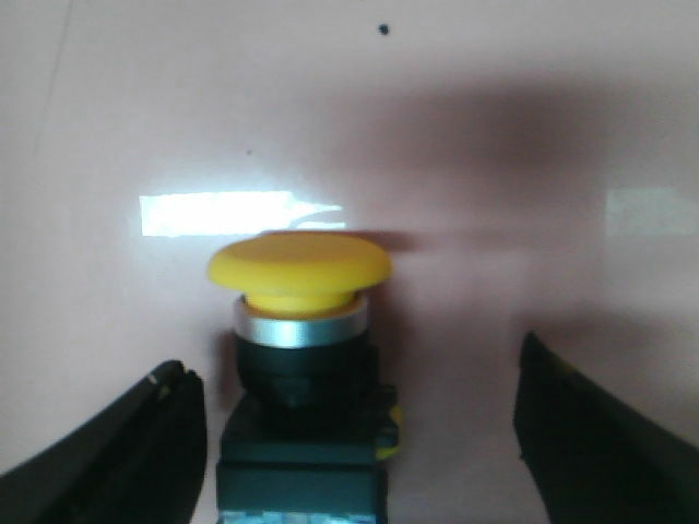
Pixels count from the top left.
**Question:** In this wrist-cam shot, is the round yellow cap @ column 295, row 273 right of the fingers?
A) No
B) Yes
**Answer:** A

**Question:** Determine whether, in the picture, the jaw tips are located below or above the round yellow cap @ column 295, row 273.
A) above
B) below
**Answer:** B

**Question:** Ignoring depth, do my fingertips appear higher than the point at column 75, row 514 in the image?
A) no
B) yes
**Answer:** B

